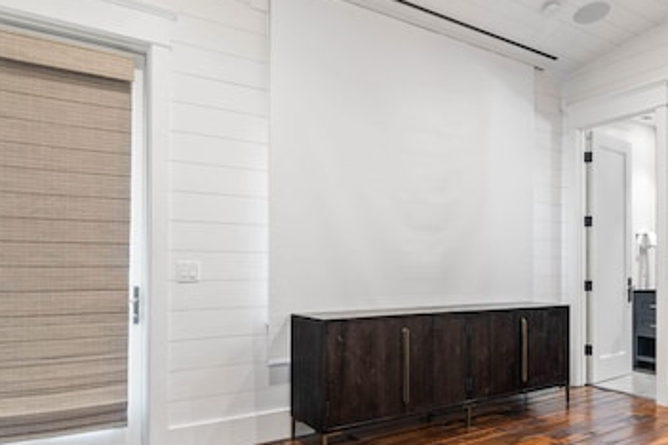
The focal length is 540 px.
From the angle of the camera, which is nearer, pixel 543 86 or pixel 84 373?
pixel 84 373

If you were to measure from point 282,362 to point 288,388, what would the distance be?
0.20 metres

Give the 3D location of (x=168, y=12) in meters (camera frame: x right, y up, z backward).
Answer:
(-0.93, 1.21, -3.47)

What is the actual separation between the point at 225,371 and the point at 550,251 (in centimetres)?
317

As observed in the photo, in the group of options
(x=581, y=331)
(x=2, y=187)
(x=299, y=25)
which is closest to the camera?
(x=2, y=187)

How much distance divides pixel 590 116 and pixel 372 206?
2.43 metres

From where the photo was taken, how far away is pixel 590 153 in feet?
16.4

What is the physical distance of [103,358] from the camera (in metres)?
3.28

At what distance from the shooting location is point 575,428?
3492mm

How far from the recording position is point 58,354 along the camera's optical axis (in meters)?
3.17

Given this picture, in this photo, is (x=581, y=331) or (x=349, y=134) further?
(x=581, y=331)

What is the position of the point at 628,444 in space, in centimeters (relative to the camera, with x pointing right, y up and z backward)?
(192, -144, -312)

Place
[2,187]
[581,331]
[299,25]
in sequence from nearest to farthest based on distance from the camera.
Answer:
1. [2,187]
2. [299,25]
3. [581,331]

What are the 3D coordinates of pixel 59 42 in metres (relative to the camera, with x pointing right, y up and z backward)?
(-1.46, 0.96, -3.32)

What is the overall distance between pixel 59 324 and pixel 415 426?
2337 mm

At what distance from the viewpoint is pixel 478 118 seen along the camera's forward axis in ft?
14.7

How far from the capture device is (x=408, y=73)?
417cm

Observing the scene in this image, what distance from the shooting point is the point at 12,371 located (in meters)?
3.09

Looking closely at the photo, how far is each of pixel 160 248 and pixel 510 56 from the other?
3.32 metres

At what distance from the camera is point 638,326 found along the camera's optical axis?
5627 millimetres

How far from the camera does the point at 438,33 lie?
4345 mm

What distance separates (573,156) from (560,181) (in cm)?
26
